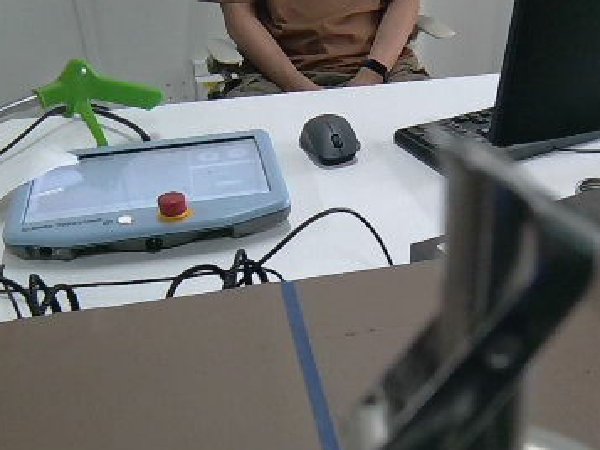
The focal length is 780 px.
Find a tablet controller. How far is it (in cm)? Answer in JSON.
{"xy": [150, 188], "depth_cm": 87.5}
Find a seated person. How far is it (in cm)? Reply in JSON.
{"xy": [318, 5], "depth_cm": 177.5}
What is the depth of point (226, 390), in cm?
48.5
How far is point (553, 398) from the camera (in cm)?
47.9
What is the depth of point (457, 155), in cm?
14.5
